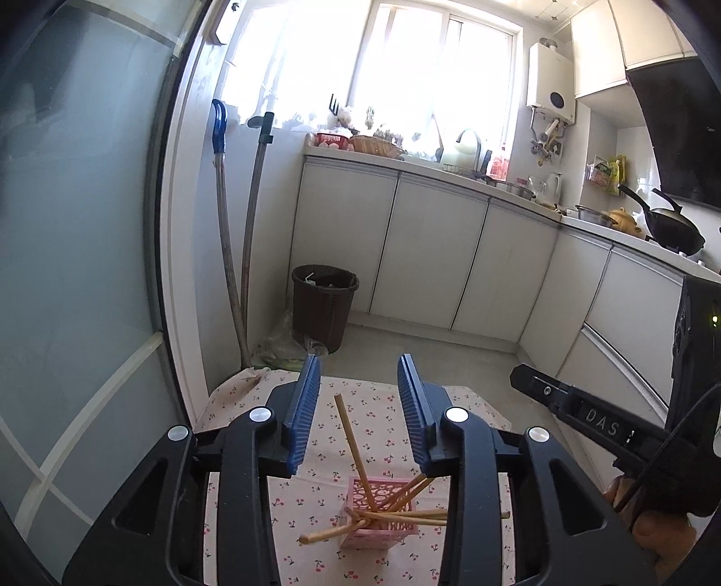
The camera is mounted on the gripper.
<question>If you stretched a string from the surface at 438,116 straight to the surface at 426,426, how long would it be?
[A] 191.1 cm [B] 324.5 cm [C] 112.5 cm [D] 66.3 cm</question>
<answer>[A]</answer>
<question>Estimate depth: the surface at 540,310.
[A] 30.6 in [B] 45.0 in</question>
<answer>[B]</answer>
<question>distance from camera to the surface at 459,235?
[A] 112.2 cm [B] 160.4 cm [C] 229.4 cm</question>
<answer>[A]</answer>
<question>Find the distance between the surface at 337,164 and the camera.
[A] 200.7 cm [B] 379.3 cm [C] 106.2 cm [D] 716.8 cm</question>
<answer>[C]</answer>
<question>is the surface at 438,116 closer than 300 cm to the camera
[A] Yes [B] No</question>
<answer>[A]</answer>
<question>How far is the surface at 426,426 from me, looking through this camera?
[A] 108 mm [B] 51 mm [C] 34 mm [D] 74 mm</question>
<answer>[D]</answer>
